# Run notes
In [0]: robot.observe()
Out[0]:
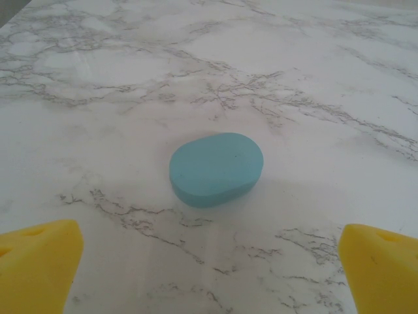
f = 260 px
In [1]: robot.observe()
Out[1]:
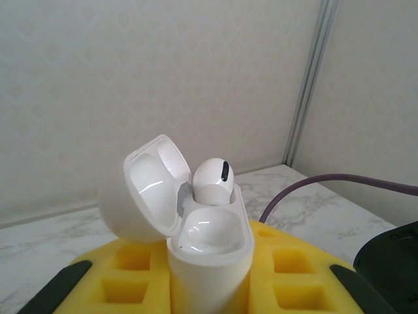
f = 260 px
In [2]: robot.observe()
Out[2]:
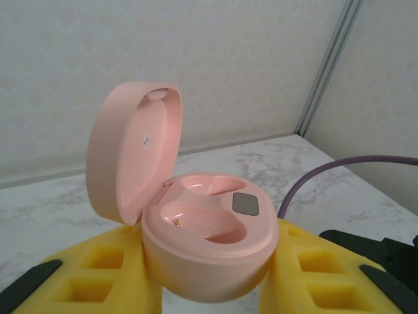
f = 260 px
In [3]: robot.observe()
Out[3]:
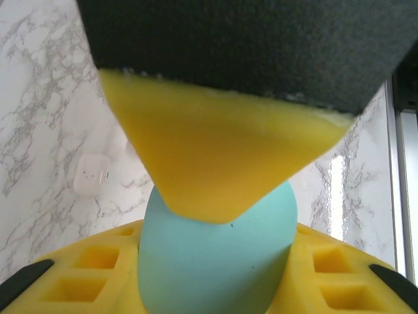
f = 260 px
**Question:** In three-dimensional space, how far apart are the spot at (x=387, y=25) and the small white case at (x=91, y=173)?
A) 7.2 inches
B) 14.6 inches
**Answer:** B) 14.6 inches

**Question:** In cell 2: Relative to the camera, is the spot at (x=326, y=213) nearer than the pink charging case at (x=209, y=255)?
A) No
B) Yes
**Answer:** A) No

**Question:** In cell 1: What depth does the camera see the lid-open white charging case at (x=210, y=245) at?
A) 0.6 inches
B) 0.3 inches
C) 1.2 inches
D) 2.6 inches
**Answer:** D) 2.6 inches

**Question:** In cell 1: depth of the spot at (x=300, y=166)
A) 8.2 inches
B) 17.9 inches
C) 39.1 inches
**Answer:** C) 39.1 inches

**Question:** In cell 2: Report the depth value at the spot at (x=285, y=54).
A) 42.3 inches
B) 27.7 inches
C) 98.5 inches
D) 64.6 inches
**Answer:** B) 27.7 inches

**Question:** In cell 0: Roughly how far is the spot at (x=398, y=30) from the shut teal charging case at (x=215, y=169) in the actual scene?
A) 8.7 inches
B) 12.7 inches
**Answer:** B) 12.7 inches

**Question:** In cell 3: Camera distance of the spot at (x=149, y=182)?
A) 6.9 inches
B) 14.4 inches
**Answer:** B) 14.4 inches

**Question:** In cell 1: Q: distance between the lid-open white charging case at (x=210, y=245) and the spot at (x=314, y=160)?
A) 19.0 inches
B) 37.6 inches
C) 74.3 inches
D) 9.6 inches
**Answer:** B) 37.6 inches

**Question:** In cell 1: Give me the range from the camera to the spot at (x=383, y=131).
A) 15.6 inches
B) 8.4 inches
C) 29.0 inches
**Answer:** C) 29.0 inches

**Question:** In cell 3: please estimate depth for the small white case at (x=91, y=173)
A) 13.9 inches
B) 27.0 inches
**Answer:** A) 13.9 inches

